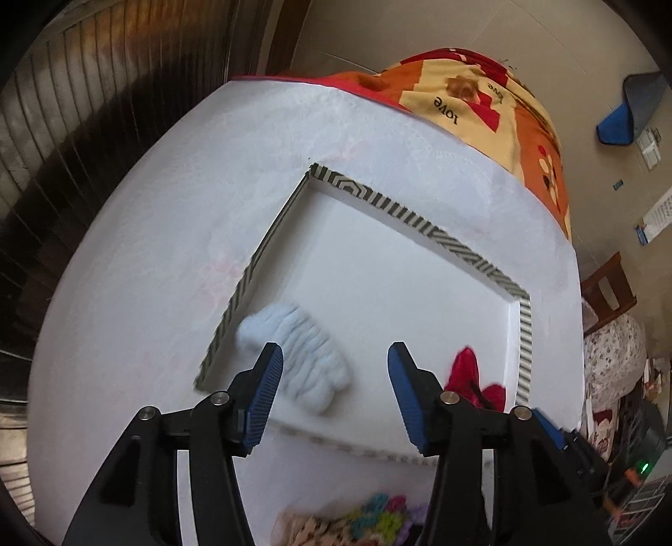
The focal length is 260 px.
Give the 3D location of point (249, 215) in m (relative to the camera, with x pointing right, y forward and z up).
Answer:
(-0.082, 0.229, 0.063)

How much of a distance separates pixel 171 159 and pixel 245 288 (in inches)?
7.20

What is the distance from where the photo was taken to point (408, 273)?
0.265 meters

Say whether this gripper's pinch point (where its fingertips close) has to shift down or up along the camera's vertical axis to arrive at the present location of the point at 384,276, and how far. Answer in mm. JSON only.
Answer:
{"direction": "up", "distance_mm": 39}

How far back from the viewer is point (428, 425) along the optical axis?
0.218 feet

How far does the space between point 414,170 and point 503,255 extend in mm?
184

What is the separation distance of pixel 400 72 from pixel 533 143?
0.333m

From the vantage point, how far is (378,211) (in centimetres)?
26.5

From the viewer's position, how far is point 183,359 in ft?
0.546

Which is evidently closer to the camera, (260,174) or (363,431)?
(363,431)

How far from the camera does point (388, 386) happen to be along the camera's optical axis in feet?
0.699

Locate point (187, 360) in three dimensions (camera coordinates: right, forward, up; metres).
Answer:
(-0.113, 0.167, -0.060)

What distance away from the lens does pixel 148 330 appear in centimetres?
16.3

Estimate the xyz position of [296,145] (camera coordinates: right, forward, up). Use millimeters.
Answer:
(-47, 273, 161)

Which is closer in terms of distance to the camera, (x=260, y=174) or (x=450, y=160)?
(x=260, y=174)

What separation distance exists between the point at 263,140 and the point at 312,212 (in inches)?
4.54

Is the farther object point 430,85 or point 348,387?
point 430,85

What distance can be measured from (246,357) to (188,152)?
230 mm

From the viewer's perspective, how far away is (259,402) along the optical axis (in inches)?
3.11

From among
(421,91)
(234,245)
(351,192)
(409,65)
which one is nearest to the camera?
(234,245)

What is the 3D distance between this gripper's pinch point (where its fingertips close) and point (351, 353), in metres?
0.088

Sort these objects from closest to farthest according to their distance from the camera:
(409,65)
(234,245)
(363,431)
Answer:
(363,431) → (234,245) → (409,65)

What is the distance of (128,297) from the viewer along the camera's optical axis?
164mm

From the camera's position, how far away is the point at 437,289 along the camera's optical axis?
27.2 cm

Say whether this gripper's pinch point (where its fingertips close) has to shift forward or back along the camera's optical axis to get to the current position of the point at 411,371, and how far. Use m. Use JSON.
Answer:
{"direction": "back", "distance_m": 0.039}

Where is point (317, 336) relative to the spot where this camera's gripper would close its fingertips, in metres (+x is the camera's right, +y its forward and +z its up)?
(-0.013, 0.045, -0.003)

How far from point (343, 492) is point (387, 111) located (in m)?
0.434
